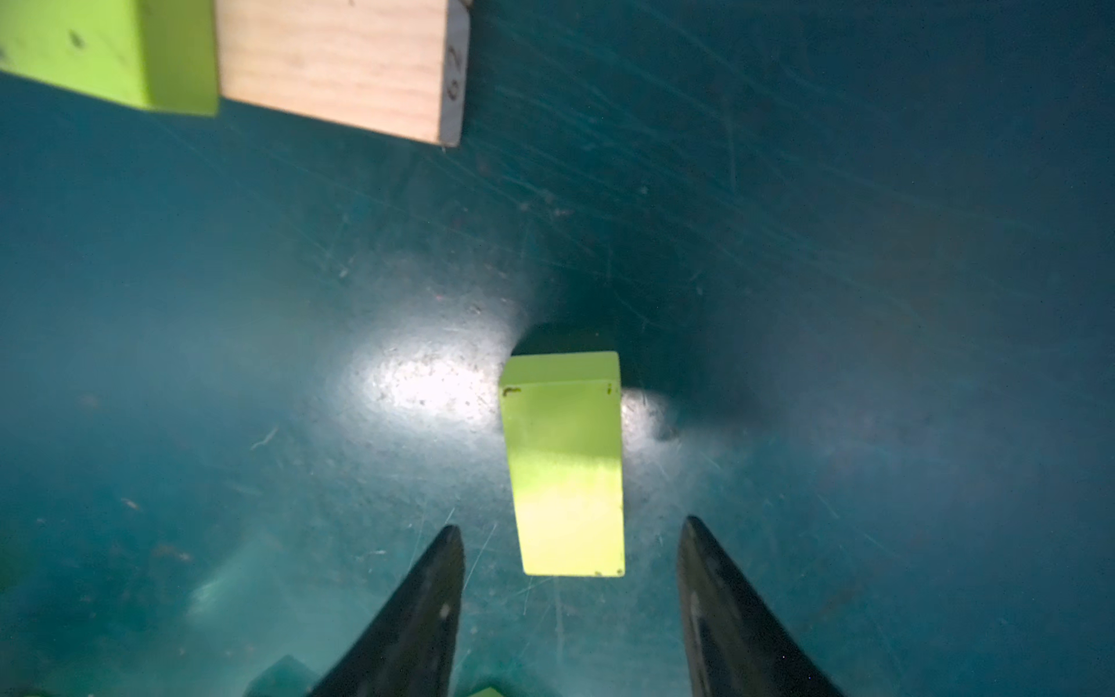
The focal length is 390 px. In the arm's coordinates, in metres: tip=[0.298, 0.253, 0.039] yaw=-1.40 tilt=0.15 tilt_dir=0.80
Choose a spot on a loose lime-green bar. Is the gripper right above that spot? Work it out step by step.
Loose lime-green bar: pixel (567, 471)
Spot straight below the gripper: (560, 506)
Offset right in the image ≈ 0.002 m
Offset up in the image ≈ 0.011 m
Image right, in the arm's axes = (cos(yaw), sin(yaw)) = (cos(-1.40), sin(-1.40)) = (0.170, -0.985)
Image up, in the arm's axes = (-sin(yaw), cos(yaw)) = (0.985, 0.170)
Move = offset right × image right + offset up × image up = 0.002 × (0.170, -0.985) + 0.011 × (0.985, 0.170) = (0.011, 0.000) m
Goal = tip + move = (0.298, 0.253) + (0.011, 0.000) = (0.309, 0.253) m
Distance to move = √(0.011² + 0.000²) = 0.011 m
Lined up (within 0.02 m)? 0.011 < 0.02, so yes
